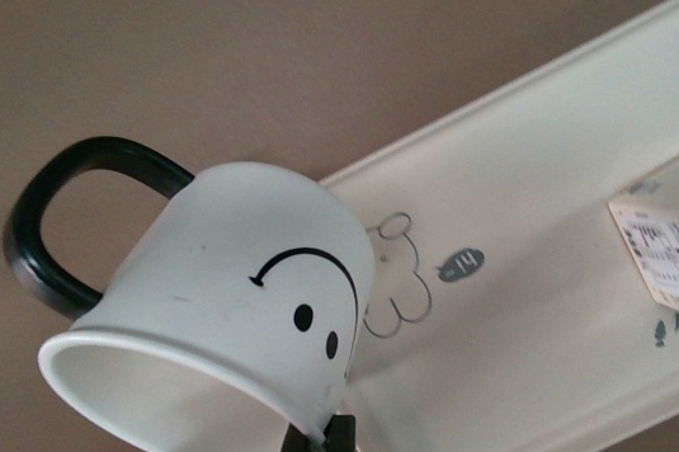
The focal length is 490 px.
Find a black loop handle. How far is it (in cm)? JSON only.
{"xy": [36, 268], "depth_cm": 12.4}
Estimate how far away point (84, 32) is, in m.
0.25
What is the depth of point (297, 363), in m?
0.13
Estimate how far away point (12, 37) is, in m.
0.25
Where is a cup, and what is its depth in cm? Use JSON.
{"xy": [216, 340], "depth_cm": 12.0}
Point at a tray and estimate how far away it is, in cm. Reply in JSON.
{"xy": [518, 351], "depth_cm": 29.2}
